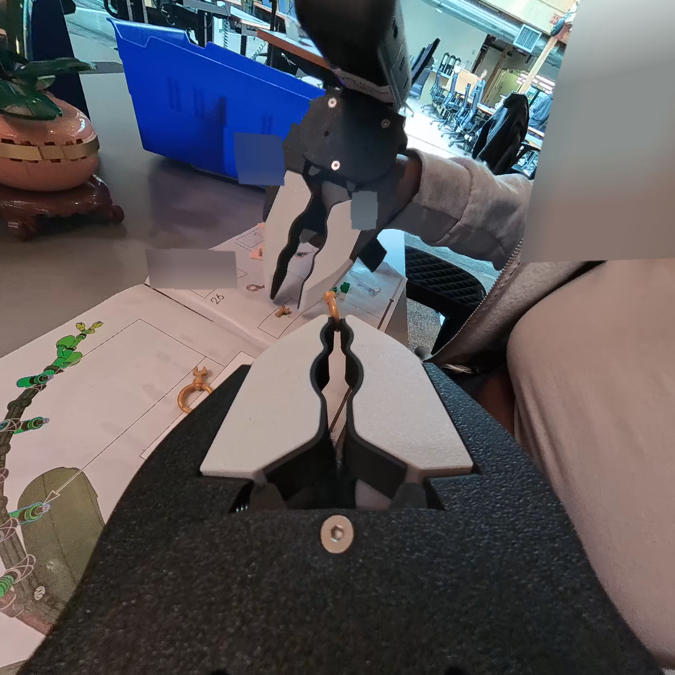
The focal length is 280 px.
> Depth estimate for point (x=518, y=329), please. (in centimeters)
approx. 26.1 cm
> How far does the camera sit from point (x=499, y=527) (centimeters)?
approx. 5.4 cm
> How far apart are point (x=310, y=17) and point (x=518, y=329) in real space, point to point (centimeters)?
approx. 26.2 cm
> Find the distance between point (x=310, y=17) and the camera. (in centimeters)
approx. 12.0 cm
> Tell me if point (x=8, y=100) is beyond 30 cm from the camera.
no
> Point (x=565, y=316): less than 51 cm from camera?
yes
